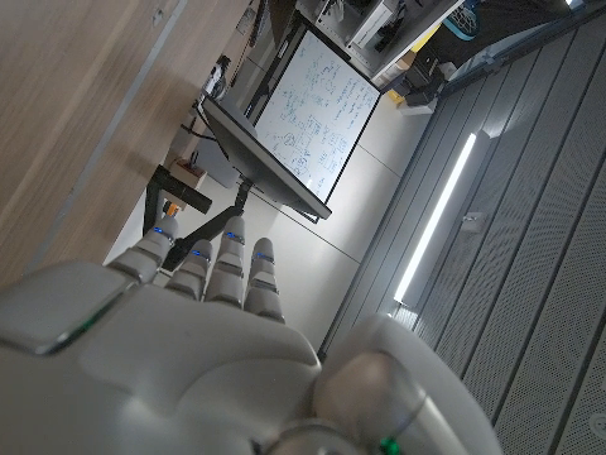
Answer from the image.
measured depth of the surface at 280,290 (cm)	245
measured depth of the surface at 347,240 (cm)	265
measured depth of the surface at 95,120 (cm)	26
